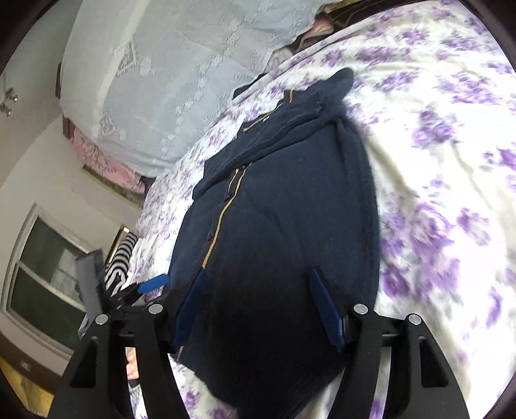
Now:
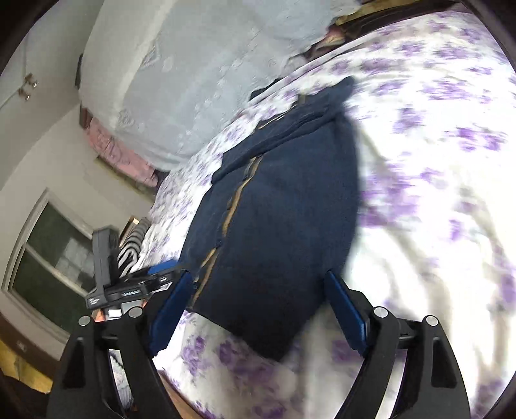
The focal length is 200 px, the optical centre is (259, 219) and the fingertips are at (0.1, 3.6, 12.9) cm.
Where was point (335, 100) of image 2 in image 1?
[329, 98]
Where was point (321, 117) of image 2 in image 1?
[314, 120]
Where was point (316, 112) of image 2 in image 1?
[307, 114]
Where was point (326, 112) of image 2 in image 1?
[319, 113]
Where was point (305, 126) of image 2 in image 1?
[296, 131]
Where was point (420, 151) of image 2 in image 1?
[455, 177]
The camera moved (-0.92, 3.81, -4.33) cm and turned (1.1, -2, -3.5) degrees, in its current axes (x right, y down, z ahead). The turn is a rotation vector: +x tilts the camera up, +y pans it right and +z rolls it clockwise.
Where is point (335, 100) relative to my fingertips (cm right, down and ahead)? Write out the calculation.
Same point in image 1: (329, 98)
Lens distortion: too large to triangulate
Depth ≈ 24.5 cm
Right of the camera ≈ 11.4 cm
Down from the camera ≈ -17.9 cm
From the fingertips = (right, down, depth) − fingertips = (11.4, -17.9, 24.5) − (0.1, 3.6, 12.9) = (11.3, -21.5, 11.6) cm
Between the fingers? no
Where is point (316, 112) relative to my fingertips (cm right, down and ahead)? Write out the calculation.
Same point in image 1: (307, 114)
Lens distortion: too large to triangulate
Depth ≈ 25.6 cm
Right of the camera ≈ 8.4 cm
Down from the camera ≈ -15.8 cm
From the fingertips = (right, down, depth) − fingertips = (8.4, -15.8, 25.6) − (0.1, 3.6, 12.9) = (8.3, -19.4, 12.7) cm
Between the fingers? no
